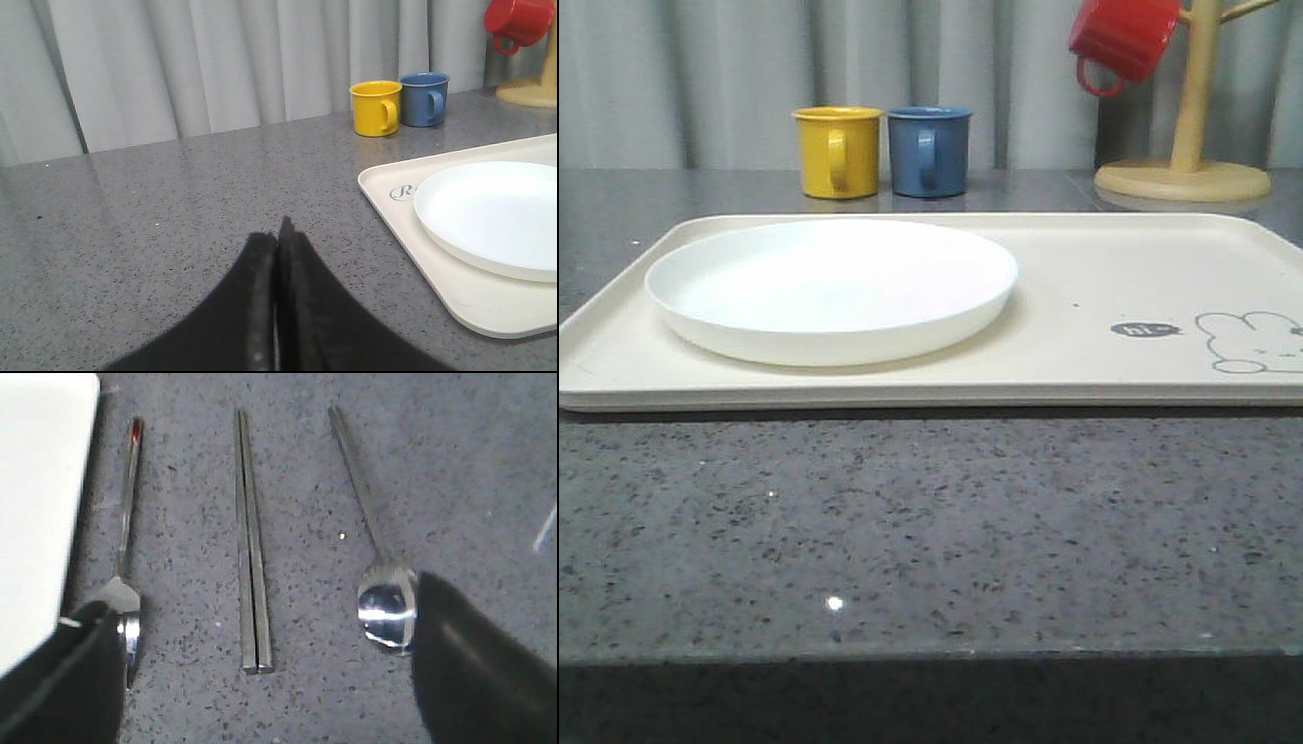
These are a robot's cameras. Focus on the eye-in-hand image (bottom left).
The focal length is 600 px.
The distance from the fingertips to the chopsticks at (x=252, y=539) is 21.4 centimetres.
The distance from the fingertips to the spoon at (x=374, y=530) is 22.7 centimetres.
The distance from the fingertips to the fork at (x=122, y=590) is 19.4 centimetres.
